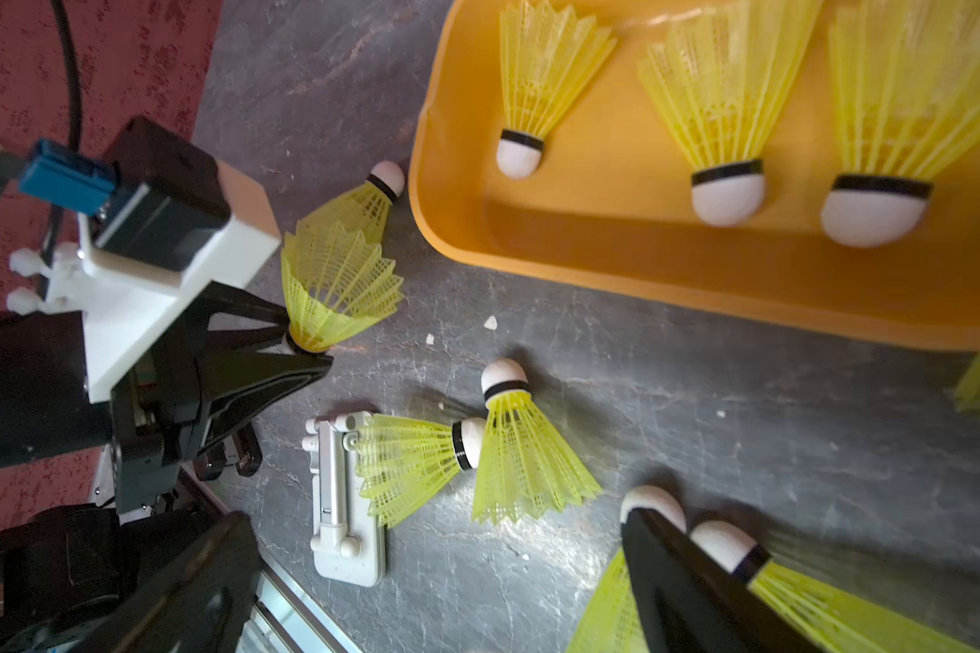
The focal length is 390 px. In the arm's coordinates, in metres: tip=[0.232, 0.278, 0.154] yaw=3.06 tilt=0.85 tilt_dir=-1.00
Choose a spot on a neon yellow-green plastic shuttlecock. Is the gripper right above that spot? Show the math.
Neon yellow-green plastic shuttlecock: pixel (412, 454)
Where the gripper would land: (567, 468)
Error right in the image ≈ -0.088 m
Error up in the image ≈ -0.001 m
Image right, in the arm's axes = (cos(yaw), sin(yaw)) = (cos(3.06), sin(3.06)) = (-0.997, 0.082)
Image up, in the arm's axes = (-sin(yaw), cos(yaw)) = (-0.082, -0.997)
Move = error right * image right + error up * image up = -0.088 * (-0.997, 0.082) + (-0.001) * (-0.082, -0.997) = (0.088, -0.006) m
Target = tip + move = (0.232, 0.278) + (0.088, -0.006) = (0.320, 0.272) m
Length of the move = sqrt(0.088^2 + (-0.006)^2) = 0.088 m
Lined up (within 0.02 m)? 0.088 >= 0.02, so no
